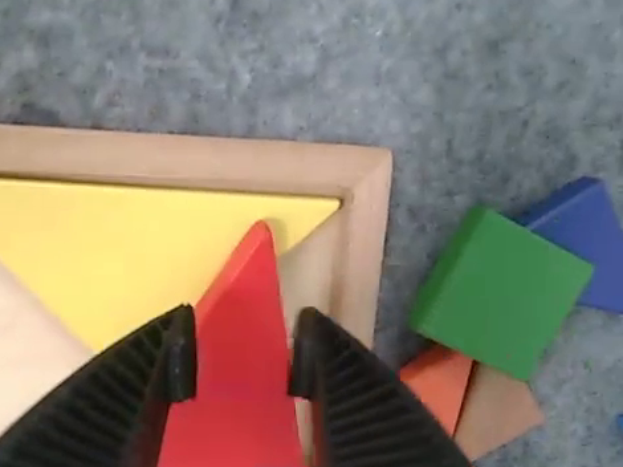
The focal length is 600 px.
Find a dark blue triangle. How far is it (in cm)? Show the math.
Position in the image: (589, 239)
Edge pixels: (554, 191), (615, 314)
Size in the image = sqrt((615 - 554)**2 + (314 - 191)**2) = 137 px
Physical size ~ 4.0 cm
Depth = focal length * physical size / size in the image = 600 * 4.0 / 137 = 17.5 cm
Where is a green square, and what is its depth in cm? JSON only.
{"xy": [499, 289], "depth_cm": 15.2}
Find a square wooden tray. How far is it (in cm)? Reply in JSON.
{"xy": [126, 151], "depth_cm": 13.9}
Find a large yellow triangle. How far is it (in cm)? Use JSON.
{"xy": [113, 239], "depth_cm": 14.2}
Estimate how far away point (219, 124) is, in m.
0.15
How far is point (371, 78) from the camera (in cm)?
15.2
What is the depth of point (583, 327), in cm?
18.0
